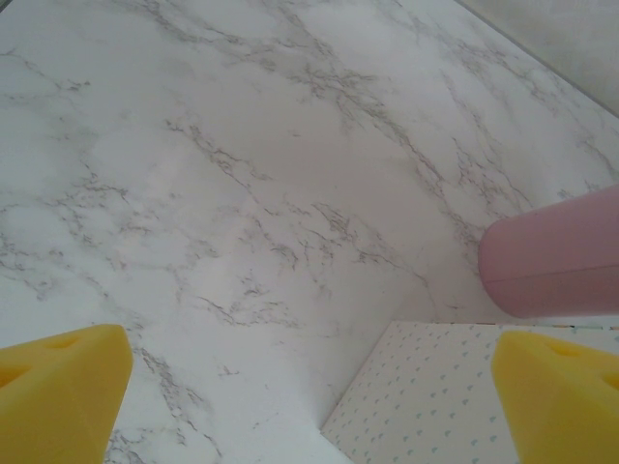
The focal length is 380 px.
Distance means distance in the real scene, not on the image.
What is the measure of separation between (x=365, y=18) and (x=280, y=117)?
164 mm

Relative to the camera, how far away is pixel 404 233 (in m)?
0.359

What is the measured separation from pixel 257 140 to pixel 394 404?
0.766 ft

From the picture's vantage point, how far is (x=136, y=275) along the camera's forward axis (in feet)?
0.903

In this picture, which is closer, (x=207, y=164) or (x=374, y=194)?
(x=207, y=164)

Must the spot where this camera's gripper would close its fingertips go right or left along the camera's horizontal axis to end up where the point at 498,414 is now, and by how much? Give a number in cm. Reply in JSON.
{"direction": "right", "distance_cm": 9.2}

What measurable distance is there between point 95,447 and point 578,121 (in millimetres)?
599

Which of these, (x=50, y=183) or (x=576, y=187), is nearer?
(x=50, y=183)

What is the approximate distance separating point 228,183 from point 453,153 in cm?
24.2

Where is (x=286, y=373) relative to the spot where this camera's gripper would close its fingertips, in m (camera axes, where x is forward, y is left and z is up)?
(0.199, 0.017, -0.082)

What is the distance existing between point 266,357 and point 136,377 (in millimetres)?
93

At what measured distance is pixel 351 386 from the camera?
30.6cm

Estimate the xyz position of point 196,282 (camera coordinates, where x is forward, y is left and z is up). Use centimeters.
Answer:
(28.8, 8.5, -3.9)

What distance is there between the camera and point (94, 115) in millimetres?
290

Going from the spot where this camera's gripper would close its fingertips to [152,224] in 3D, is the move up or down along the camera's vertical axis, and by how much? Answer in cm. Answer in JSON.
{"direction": "up", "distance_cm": 3.5}

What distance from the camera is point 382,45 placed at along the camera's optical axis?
0.403 metres

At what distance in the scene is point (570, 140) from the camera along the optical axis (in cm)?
47.1

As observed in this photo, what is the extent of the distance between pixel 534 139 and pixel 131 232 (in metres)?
0.452

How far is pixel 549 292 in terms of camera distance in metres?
0.316

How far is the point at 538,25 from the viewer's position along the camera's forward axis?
18.77 inches

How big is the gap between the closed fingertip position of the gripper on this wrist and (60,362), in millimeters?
54

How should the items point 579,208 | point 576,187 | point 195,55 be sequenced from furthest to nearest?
1. point 576,187
2. point 195,55
3. point 579,208

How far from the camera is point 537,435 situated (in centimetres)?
7.7

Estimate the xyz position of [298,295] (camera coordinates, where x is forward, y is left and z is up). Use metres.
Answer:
(0.312, 0.008, -0.053)

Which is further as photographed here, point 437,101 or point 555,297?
point 437,101

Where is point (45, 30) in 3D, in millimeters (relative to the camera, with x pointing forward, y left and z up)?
(293, 205, 157)

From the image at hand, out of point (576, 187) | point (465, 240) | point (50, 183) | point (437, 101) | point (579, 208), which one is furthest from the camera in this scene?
point (576, 187)
